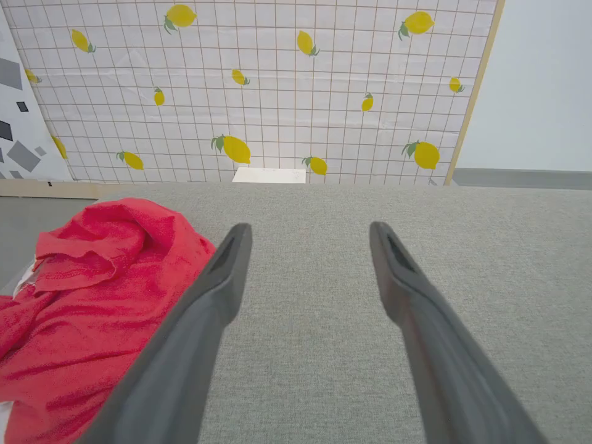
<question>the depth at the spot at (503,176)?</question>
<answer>~116.2cm</answer>
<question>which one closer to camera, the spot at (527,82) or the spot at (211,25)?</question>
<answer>the spot at (211,25)</answer>
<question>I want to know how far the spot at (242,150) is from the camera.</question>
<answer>~95.9cm</answer>
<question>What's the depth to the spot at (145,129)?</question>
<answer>~92.6cm</answer>
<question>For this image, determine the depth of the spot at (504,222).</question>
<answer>~37.3cm</answer>
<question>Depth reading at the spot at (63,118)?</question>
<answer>~90.9cm</answer>
